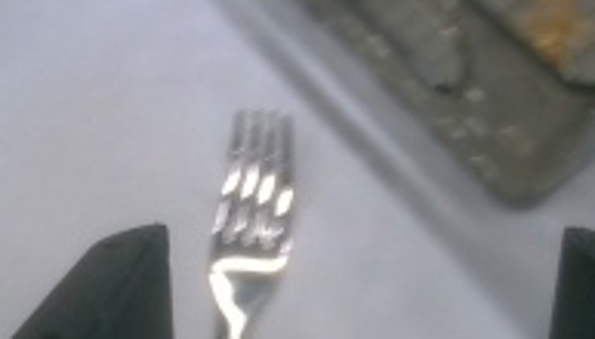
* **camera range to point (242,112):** 24.1 centimeters
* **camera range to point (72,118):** 24.6 centimeters
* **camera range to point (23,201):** 23.4 centimeters
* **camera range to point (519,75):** 15.9 centimeters
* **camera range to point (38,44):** 26.1 centimeters
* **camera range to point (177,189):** 23.1 centimeters
